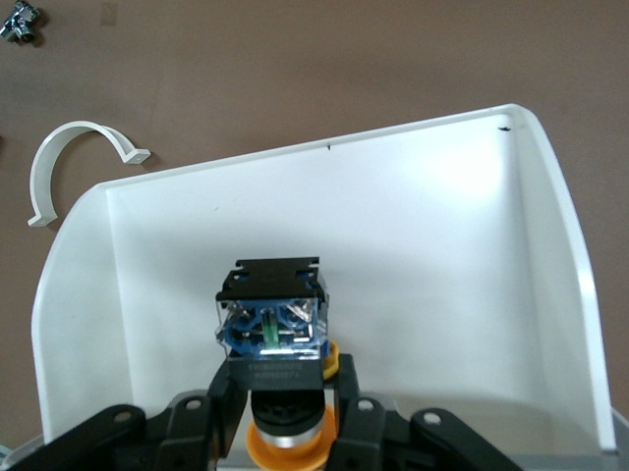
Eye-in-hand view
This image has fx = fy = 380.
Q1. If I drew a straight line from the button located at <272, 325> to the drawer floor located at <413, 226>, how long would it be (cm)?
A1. 10.3 cm.

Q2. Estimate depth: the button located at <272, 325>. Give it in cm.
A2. 12.8 cm.

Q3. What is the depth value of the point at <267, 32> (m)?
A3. 0.439 m.

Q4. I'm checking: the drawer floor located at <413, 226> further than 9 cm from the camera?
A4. Yes.

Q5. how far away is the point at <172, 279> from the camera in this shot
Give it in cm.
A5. 24.4 cm.

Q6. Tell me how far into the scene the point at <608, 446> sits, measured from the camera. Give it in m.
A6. 0.140 m.

